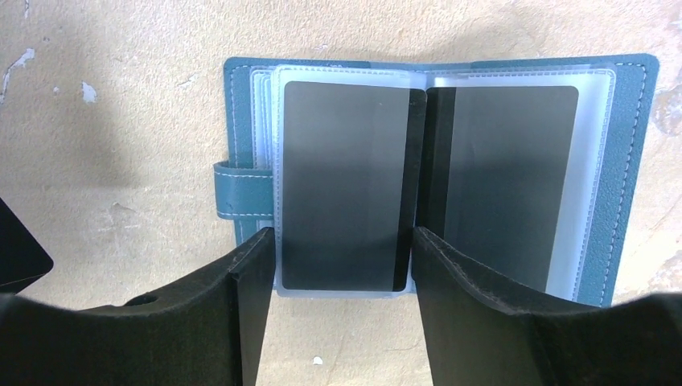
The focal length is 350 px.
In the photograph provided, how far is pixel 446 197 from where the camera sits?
0.445ft

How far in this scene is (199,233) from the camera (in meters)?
0.157

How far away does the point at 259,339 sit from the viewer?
12.1cm

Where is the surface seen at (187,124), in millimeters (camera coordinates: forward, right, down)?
(142, -65, -30)

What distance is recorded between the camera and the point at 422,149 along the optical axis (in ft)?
0.433

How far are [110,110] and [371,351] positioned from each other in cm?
17.1

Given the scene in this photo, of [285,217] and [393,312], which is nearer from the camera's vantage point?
[285,217]

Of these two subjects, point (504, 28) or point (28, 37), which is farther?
point (504, 28)

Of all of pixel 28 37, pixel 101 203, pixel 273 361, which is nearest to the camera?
pixel 28 37

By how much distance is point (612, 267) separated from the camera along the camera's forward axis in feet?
0.427

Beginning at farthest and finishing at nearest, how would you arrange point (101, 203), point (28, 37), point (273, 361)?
point (273, 361) > point (101, 203) > point (28, 37)

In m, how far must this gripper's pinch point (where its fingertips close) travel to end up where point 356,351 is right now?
0.083

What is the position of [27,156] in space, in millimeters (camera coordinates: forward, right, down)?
(135, -125, -17)

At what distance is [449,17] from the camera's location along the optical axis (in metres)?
0.147

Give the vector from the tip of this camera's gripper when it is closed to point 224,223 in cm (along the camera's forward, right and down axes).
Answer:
(0.8, -5.4, -0.4)

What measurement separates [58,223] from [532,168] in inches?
7.52

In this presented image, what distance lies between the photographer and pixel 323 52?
5.61 inches

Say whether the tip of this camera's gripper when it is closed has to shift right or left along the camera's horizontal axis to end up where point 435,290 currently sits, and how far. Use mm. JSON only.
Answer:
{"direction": "right", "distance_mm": 30}

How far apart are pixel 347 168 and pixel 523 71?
0.071 metres

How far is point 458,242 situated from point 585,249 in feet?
0.152

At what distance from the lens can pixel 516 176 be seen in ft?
0.424

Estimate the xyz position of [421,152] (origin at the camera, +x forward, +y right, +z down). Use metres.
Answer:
(0.132, 0.028, -0.018)

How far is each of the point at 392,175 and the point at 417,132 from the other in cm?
1.9

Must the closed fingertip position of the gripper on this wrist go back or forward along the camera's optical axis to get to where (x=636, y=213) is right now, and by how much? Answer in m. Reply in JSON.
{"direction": "forward", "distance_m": 0.049}

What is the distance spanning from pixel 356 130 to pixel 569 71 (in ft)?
0.248

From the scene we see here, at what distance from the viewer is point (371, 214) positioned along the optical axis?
137 mm

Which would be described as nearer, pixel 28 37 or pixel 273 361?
pixel 28 37
